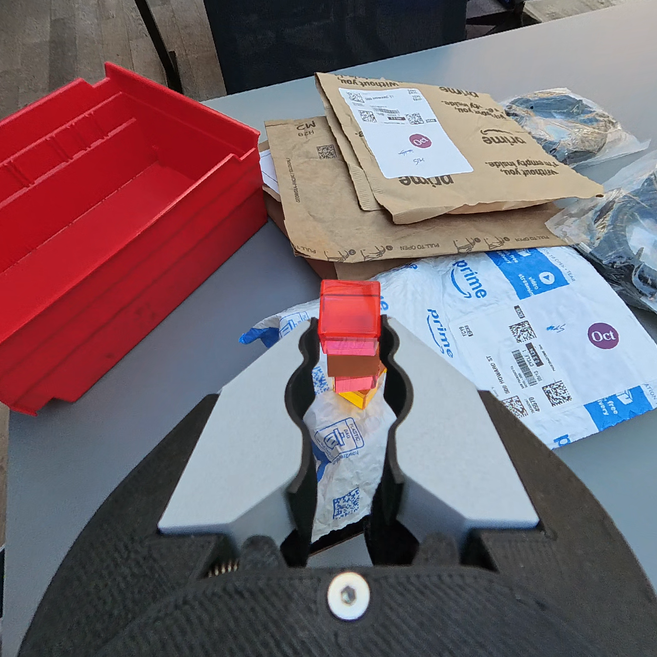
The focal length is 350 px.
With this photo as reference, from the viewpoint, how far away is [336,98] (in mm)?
401

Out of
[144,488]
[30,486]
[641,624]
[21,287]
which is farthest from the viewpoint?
[21,287]

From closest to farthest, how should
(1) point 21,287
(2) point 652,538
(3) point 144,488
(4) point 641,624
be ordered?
(4) point 641,624 < (3) point 144,488 < (2) point 652,538 < (1) point 21,287

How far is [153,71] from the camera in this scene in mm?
2371

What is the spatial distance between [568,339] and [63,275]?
0.504m

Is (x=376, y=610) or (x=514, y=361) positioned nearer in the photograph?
(x=376, y=610)

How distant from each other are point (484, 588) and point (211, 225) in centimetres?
35.1

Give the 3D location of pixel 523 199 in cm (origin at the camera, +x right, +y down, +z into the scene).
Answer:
(19.4, -12.6, 34.2)

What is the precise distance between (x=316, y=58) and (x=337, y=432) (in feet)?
2.377

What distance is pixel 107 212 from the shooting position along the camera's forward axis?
1.458 feet

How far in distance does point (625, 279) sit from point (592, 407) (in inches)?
5.52

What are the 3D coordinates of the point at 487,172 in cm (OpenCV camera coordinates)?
(16.9, -16.2, 36.8)

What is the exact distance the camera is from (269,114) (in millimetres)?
523

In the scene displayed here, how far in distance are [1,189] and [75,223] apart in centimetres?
6.6

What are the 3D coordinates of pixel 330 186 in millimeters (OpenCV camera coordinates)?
(4, -133, 346)

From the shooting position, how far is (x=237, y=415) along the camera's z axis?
0.088 meters

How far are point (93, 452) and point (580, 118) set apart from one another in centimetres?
66.1

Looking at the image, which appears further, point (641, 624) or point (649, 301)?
point (649, 301)

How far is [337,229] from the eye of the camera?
31.8 centimetres

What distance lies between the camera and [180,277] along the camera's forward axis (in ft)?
1.153

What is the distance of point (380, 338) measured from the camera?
13.8cm

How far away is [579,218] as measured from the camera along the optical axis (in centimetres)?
34.8
